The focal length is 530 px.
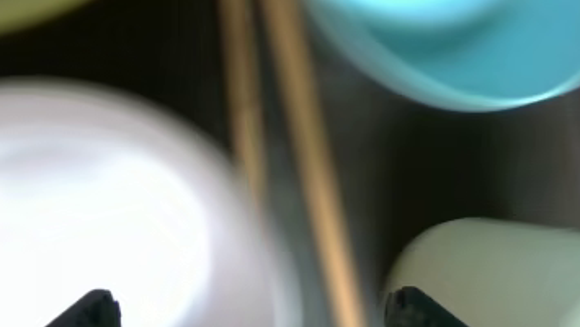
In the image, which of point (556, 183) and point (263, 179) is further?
point (556, 183)

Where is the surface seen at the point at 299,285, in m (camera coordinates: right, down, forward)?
(0.003, 0.042, 0.188)

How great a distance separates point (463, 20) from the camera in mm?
191

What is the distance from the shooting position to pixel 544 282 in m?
0.138

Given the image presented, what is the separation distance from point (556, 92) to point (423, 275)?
72mm

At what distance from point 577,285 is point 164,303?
0.382 feet

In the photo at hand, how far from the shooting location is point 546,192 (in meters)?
0.213

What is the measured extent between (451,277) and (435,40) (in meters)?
0.080

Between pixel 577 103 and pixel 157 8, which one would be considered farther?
pixel 577 103

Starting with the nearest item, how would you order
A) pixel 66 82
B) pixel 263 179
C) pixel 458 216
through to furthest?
pixel 66 82 → pixel 263 179 → pixel 458 216

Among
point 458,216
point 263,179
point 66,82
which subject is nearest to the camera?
point 66,82

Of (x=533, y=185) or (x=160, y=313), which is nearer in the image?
(x=160, y=313)

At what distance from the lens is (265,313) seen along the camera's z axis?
14.5cm

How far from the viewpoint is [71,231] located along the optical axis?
159 mm

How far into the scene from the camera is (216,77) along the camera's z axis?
170 millimetres

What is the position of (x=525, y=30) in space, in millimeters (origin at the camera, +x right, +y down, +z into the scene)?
(77, -44, 178)

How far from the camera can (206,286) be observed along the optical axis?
0.171 meters

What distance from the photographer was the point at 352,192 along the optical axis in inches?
7.45

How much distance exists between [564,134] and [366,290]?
0.323 ft

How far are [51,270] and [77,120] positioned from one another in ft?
0.191

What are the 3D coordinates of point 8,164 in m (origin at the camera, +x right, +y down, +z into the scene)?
(-0.082, 0.000, 0.148)

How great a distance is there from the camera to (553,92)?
14.9cm

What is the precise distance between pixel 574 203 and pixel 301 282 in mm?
115
